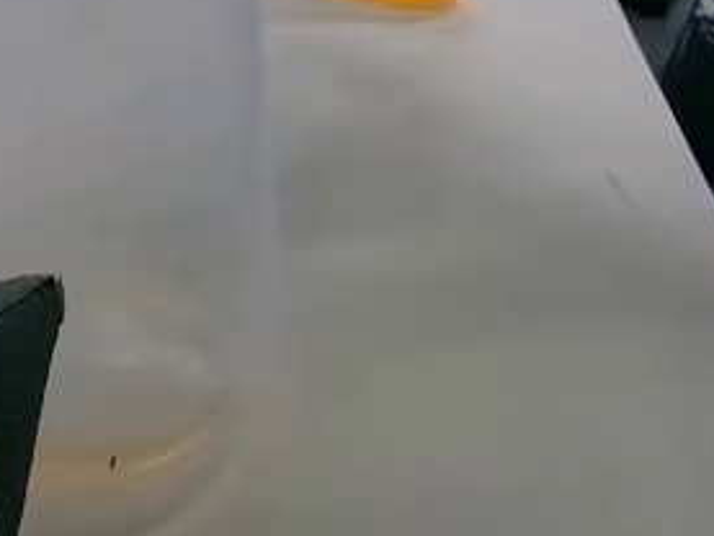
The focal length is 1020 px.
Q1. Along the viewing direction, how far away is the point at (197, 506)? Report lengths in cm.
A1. 21.9 cm

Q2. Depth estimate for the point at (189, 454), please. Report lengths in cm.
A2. 23.0 cm

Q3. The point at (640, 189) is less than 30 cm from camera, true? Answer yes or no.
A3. No

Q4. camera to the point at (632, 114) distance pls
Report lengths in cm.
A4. 47.1 cm

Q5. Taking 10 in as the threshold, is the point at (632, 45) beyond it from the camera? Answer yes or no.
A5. Yes

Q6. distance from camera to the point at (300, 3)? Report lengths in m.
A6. 0.509 m

